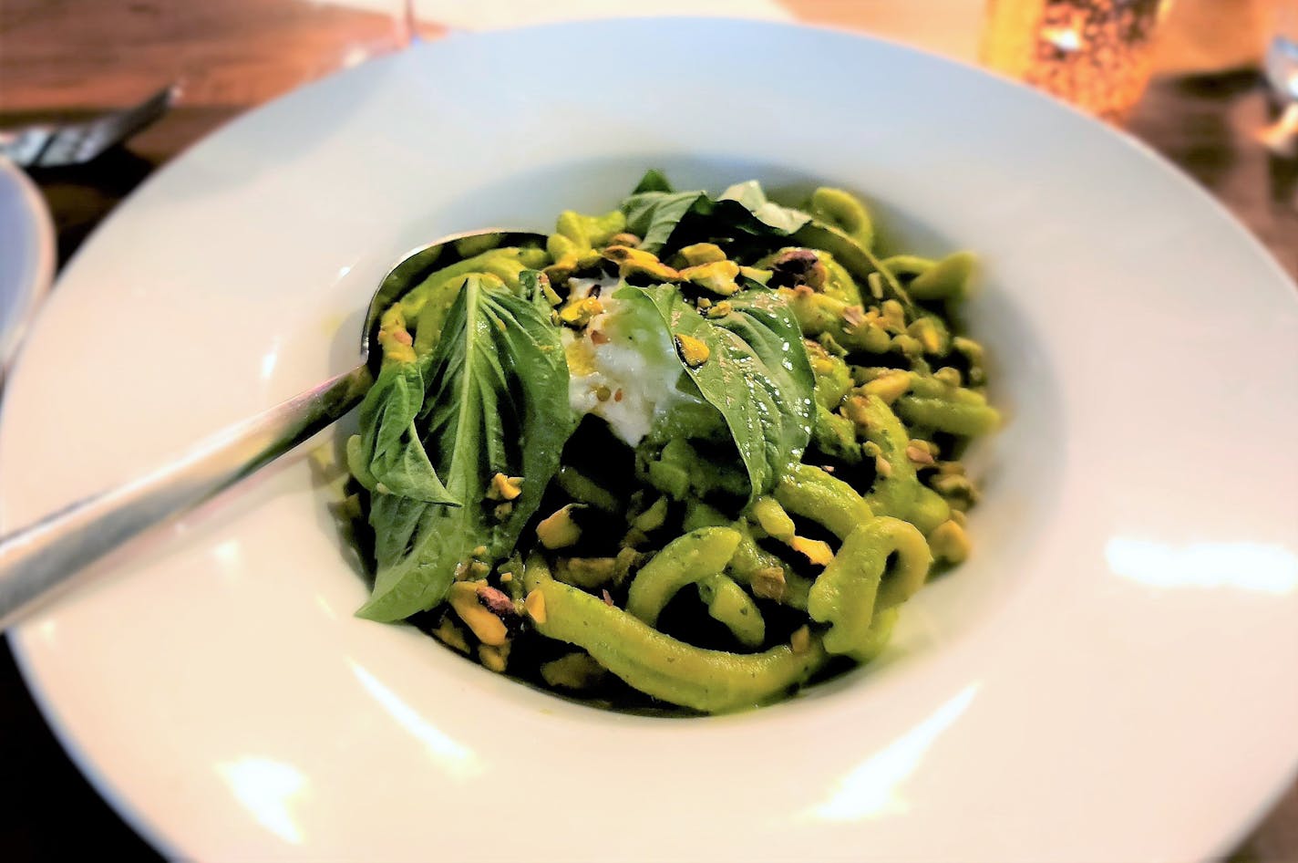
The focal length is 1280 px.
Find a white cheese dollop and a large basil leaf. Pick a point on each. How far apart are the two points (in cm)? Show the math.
White cheese dollop: pixel (621, 364), depth ≈ 27.1 cm
Large basil leaf: pixel (474, 444), depth ≈ 26.3 cm
Gap across the image ≈ 3.4 cm
Depth gap = 27.1 − 26.3 = 0.8 cm
Total distance = √(gap across the image² + depth gap²) = √(3.4² + 0.8²) = 3.5 cm
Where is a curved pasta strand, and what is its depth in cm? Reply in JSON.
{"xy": [669, 654], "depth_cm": 24.6}
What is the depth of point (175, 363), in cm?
27.5
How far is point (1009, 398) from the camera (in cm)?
30.2
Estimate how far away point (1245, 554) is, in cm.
24.6
